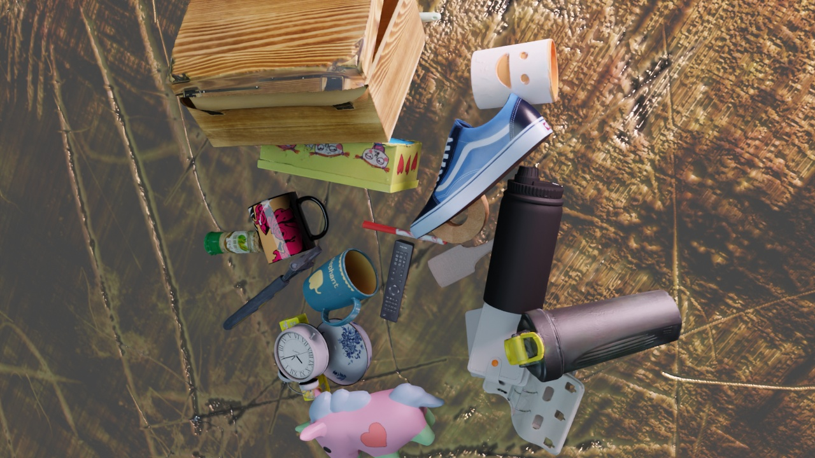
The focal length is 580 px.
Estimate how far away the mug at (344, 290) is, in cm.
93.3
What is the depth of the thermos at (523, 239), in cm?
82.3
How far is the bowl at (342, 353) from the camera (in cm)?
97.0
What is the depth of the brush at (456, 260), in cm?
89.3
